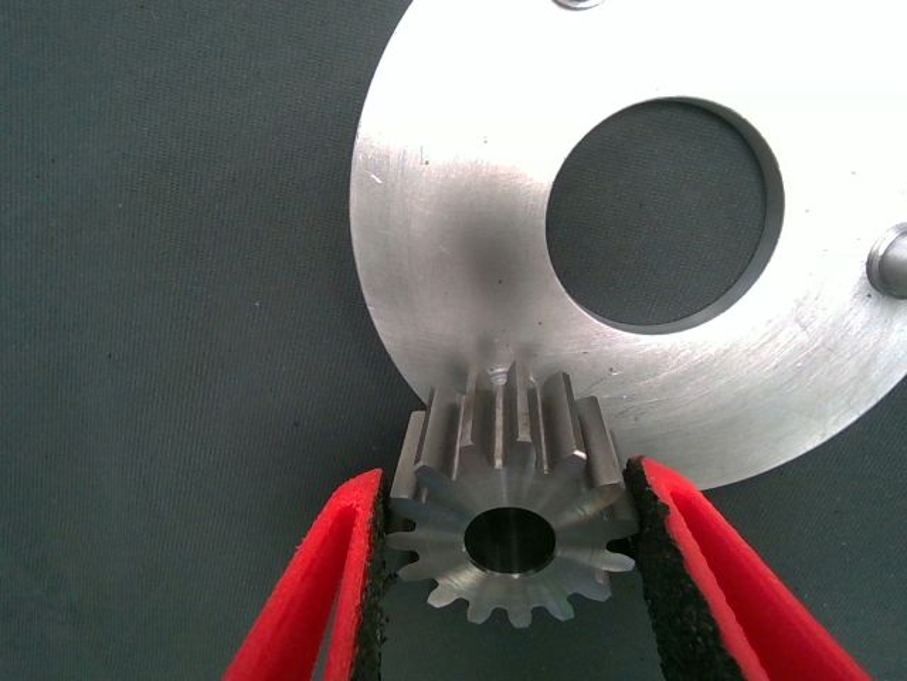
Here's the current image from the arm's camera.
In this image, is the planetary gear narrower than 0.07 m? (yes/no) yes
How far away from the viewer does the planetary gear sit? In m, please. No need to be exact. Measured from the camera, the planetary gear is 0.09 m away.
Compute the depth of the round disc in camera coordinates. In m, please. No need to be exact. From the lens, the round disc is about 0.12 m away.
